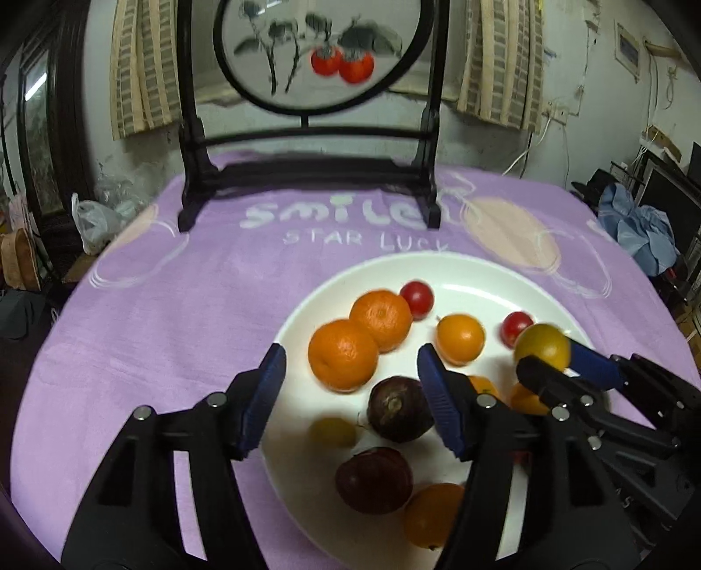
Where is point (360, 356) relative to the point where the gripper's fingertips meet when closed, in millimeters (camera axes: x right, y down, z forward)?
(6, 10, 20)

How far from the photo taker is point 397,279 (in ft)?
0.740

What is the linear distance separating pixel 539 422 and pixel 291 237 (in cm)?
27.8

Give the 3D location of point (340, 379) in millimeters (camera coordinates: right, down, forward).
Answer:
(-6, 59, 150)

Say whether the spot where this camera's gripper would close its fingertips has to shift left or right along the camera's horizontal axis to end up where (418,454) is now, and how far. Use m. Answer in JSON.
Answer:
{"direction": "right", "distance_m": 0.042}

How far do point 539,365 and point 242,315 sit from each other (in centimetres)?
21.6

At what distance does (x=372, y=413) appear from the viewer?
14.3 cm

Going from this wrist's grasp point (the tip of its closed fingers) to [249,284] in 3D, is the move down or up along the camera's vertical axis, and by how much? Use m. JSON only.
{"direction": "up", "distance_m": 0.029}

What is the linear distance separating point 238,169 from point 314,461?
0.369 meters

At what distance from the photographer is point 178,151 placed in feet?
2.744

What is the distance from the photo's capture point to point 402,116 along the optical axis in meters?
0.829

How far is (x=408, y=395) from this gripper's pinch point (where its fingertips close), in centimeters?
4.7

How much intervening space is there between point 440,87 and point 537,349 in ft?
1.065

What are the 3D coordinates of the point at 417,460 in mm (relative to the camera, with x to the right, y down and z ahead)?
(41, 112, 134)

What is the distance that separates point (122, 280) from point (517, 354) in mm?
373

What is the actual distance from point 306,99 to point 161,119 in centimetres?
79.6

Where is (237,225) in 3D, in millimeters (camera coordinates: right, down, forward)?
(-143, -68, 316)

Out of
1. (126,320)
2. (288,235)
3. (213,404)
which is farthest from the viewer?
(288,235)

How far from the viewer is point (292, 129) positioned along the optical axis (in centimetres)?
31.1

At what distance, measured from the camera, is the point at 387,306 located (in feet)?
0.595

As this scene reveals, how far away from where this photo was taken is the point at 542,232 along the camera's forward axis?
327mm

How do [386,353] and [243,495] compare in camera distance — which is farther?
[386,353]

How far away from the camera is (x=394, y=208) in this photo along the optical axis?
1.156ft

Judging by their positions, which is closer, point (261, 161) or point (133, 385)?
point (133, 385)

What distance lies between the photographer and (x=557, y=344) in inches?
4.54

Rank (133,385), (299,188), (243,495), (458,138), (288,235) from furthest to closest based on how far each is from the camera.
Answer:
1. (458,138)
2. (299,188)
3. (288,235)
4. (133,385)
5. (243,495)

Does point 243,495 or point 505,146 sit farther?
point 505,146
